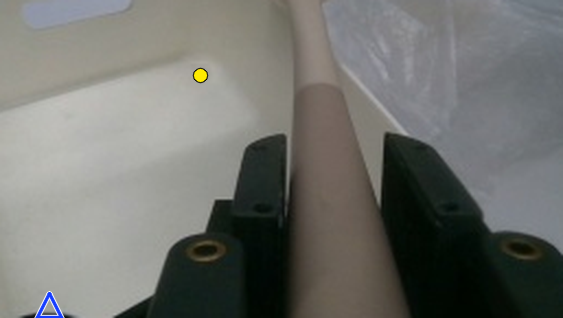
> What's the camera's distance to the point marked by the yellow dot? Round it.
0.37 m
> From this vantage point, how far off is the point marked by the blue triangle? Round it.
0.25 m
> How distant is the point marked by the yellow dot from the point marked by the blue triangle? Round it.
0.20 m
